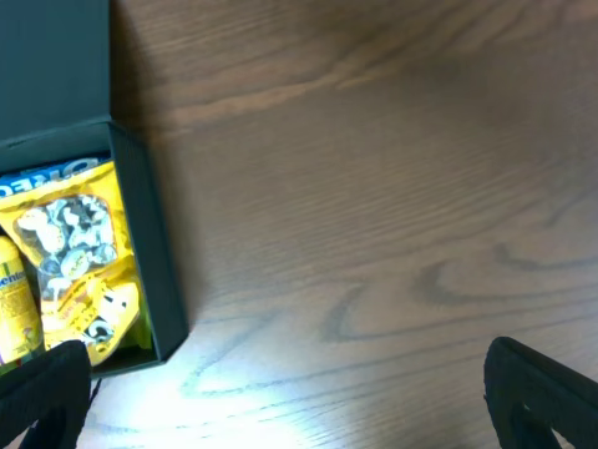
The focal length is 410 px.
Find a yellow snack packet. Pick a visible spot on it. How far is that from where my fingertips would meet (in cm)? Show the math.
Where the fingertips would meet: pixel (280, 371), depth ≈ 9.5 cm
Yellow snack packet: pixel (62, 218), depth ≈ 30.9 cm
Forward = object depth − fingertip depth = 30.9 − 9.5 = 21.4 cm
Right of the fingertips ≈ -16.8 cm
Down from the fingertips ≈ -3.8 cm
Distance = √(forward² + right² + down²) = √(21.4² + (-16.8)² + (-3.8)²) = 27.5 cm
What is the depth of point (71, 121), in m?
0.294
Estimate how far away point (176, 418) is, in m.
0.365
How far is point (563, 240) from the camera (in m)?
0.374
